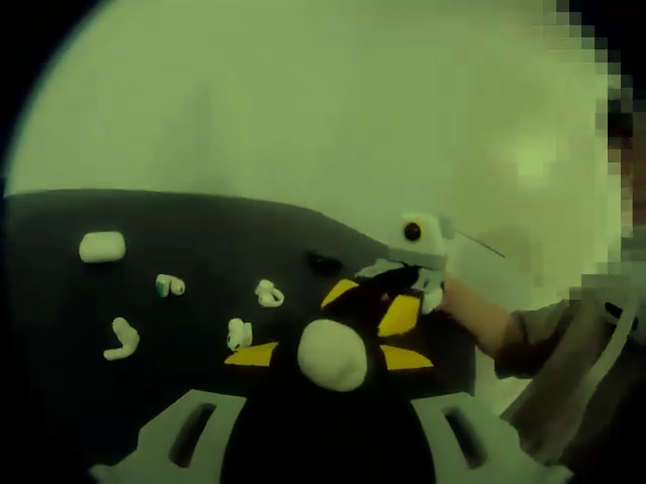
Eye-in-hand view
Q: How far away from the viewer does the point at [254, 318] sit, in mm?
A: 166 mm
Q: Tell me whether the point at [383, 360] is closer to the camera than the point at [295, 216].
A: Yes
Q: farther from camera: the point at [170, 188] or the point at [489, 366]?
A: The point at [489, 366]
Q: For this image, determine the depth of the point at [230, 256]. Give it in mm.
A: 248 mm
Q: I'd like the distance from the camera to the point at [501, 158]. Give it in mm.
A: 466 mm
